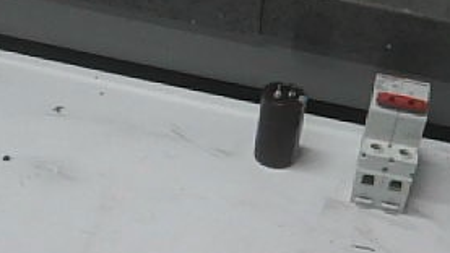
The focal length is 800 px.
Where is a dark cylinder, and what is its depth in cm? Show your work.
Pixel: (283, 101)
Opposite edges: (272, 166), (286, 82)
Span in pixels = √((286 - 272)² + (166 - 82)²) = 85 px
Real span ≈ 5.7 cm
Distance = focal length · real span / span in pixels = 800 · 5.7 / 85 = 53.6 cm
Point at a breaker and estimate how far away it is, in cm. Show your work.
Pixel: (387, 158)
Opposite edges: (379, 206), (404, 77)
Span in pixels = √((404 - 379)² + (206 - 77)²) = 131 px
Real span ≈ 8.5 cm
Distance = focal length · real span / span in pixels = 800 · 8.5 / 131 = 51.9 cm
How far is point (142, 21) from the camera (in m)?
0.58
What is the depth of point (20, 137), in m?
0.54
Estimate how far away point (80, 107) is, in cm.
57.1
